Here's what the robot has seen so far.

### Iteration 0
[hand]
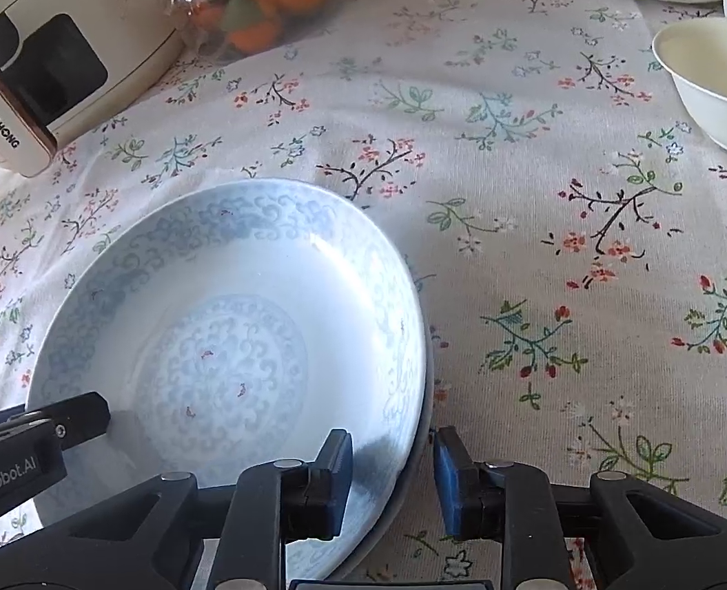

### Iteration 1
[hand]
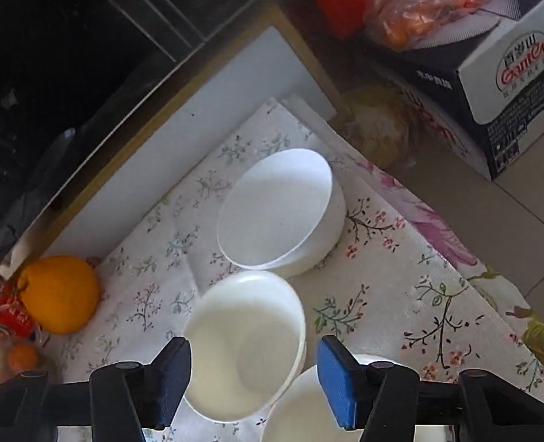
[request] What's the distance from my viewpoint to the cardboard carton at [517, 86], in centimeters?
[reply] 51.8 cm
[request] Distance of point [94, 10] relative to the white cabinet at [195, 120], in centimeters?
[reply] 19.1 cm
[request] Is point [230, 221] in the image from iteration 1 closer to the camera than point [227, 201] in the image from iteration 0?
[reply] No
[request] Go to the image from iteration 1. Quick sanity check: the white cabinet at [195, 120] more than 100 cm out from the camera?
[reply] No
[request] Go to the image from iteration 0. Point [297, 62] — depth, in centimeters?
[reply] 32.8 cm
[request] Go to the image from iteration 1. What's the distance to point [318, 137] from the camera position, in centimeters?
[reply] 41.7 cm
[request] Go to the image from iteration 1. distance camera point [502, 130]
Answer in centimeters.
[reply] 56.2 cm
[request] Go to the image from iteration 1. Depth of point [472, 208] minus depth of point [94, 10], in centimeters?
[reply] 26.8 cm
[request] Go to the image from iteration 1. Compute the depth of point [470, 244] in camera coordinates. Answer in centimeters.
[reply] 60.5 cm
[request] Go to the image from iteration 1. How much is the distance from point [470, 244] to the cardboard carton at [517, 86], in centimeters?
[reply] 24.8 cm
